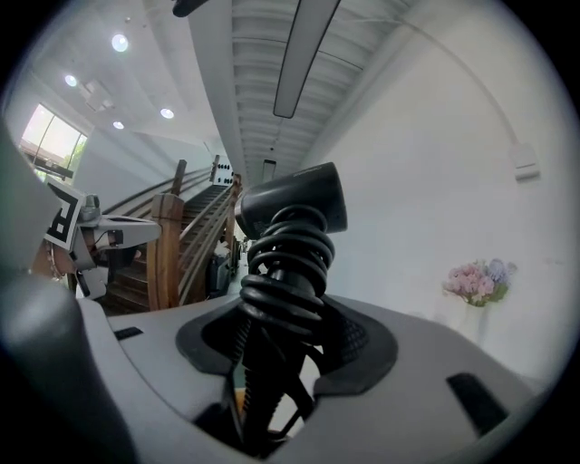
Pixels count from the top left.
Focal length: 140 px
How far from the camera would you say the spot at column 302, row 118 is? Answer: roughly 149.0 cm
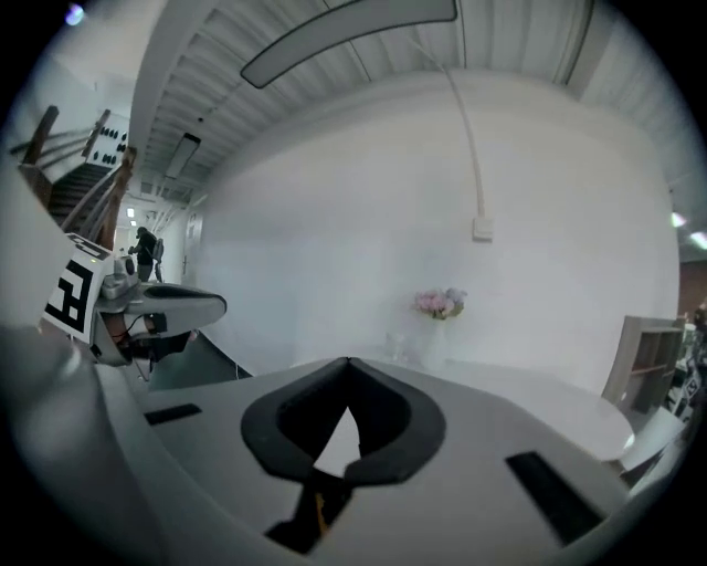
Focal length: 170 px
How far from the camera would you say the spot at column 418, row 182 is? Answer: roughly 73.3 cm
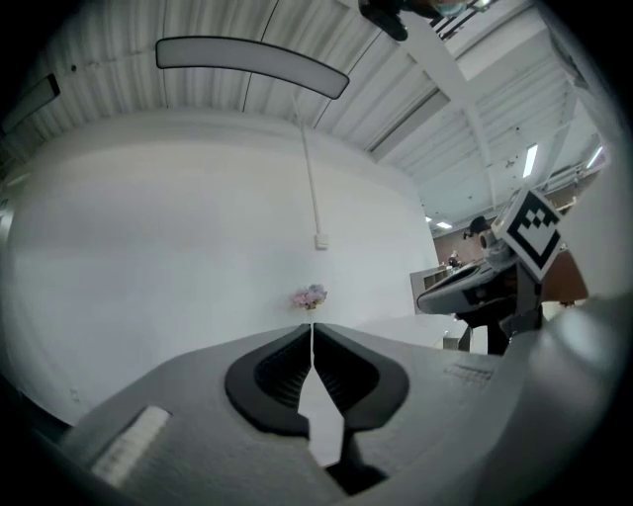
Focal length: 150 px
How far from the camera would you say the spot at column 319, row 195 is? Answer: roughly 109.9 cm
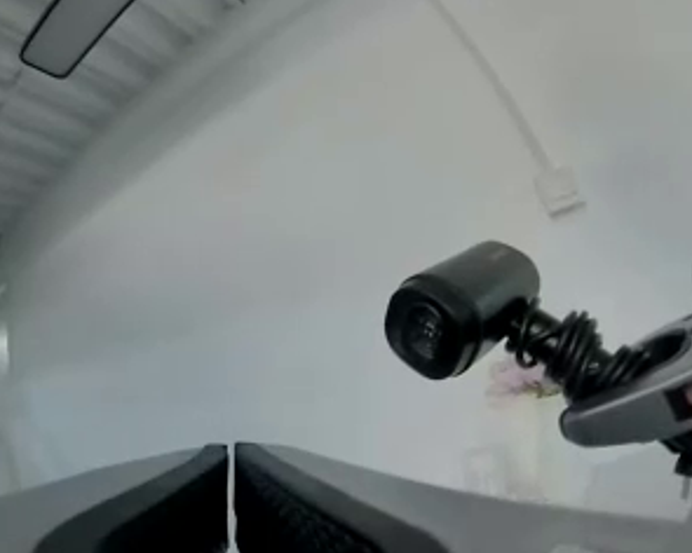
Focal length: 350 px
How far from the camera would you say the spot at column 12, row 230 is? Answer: roughly 197.8 cm
